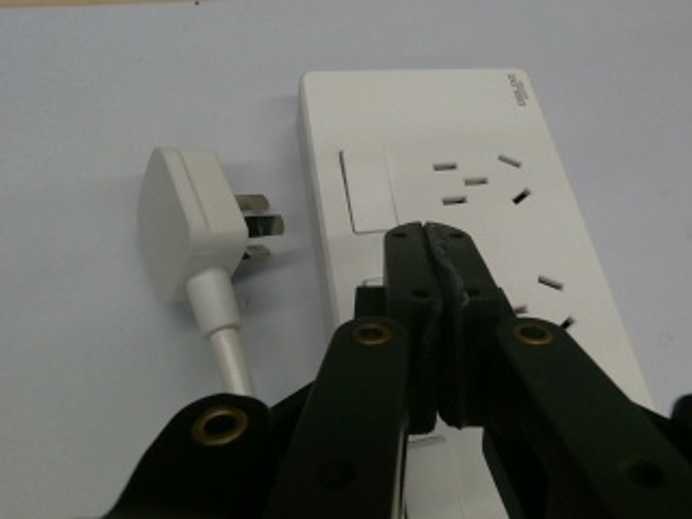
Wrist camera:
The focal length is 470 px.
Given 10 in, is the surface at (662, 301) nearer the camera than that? Yes.
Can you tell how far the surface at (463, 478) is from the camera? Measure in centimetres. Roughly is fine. 11 cm.
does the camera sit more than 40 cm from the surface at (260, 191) No.
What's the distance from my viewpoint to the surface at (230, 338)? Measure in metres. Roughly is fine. 0.12 m.
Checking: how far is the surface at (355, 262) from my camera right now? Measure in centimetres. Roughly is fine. 13 cm.
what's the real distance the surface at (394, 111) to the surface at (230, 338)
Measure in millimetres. 91 mm.
